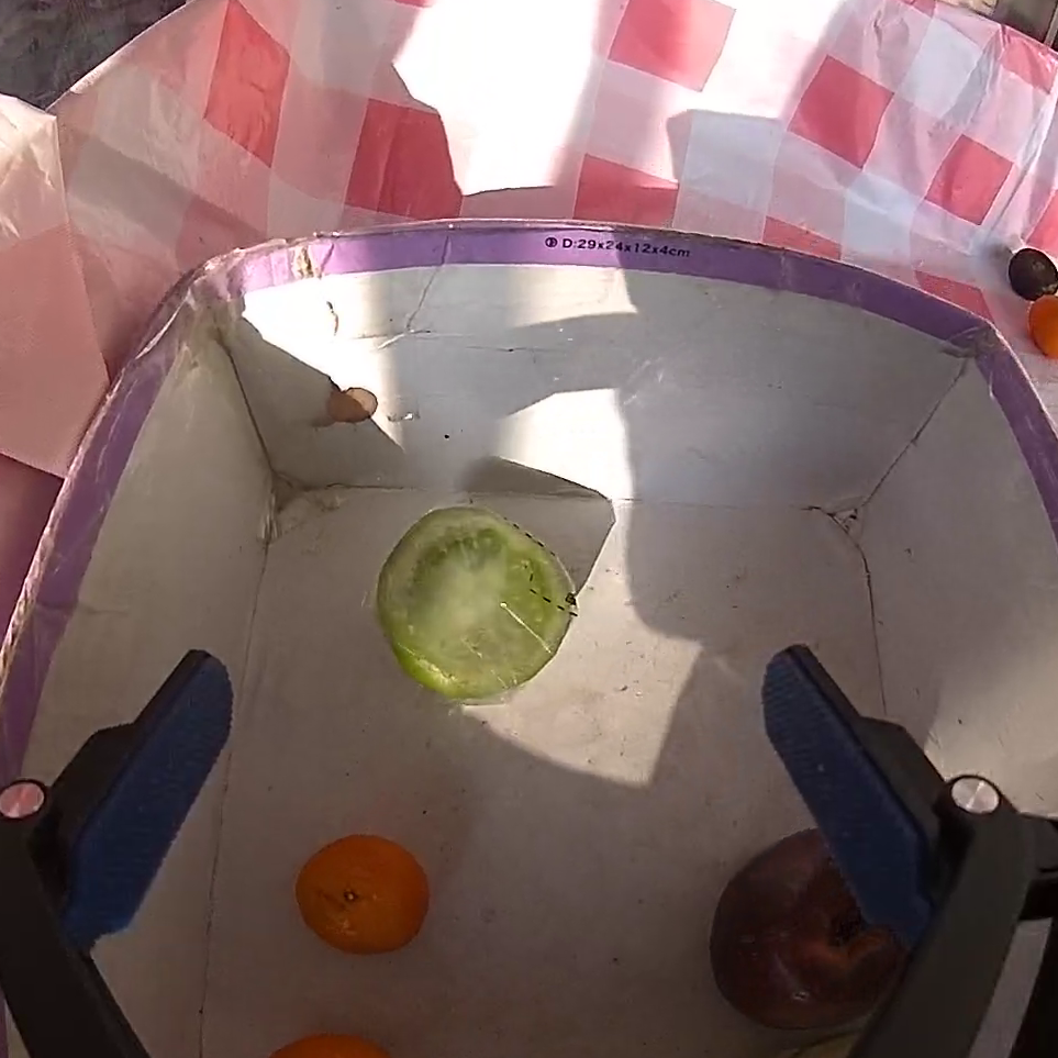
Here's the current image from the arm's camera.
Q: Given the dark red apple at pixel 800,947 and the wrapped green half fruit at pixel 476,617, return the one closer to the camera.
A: the dark red apple
